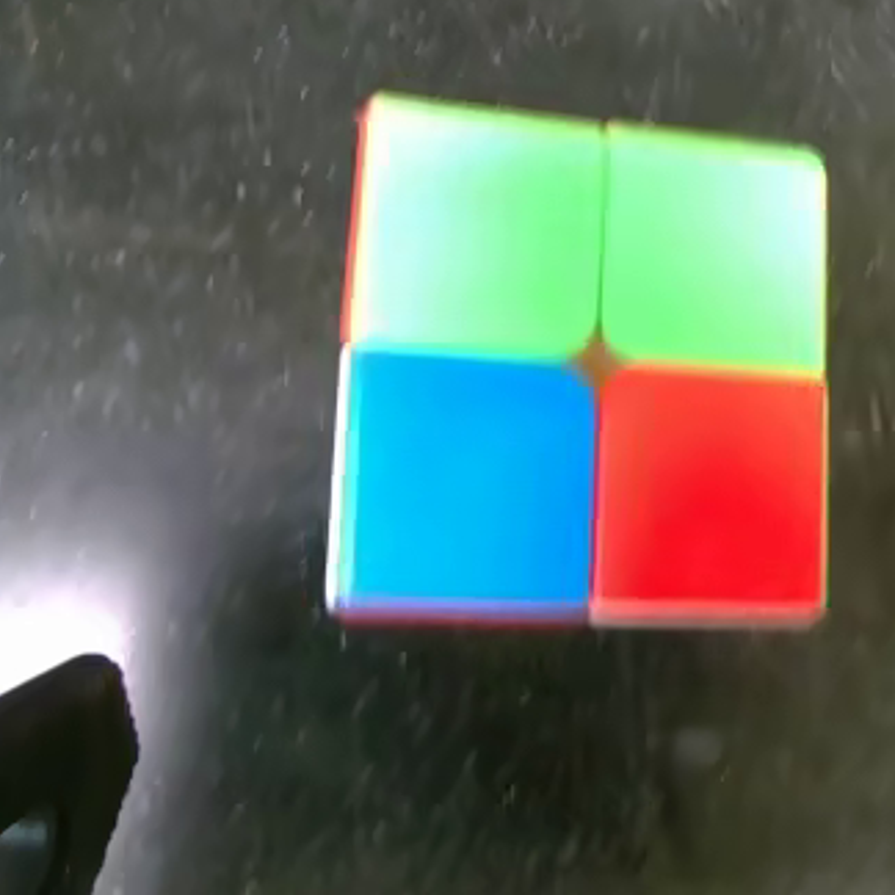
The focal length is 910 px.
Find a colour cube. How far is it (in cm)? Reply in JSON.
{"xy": [581, 465], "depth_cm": 9.2}
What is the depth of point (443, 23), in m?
0.145
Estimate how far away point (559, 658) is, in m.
0.141
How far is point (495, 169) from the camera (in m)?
0.094
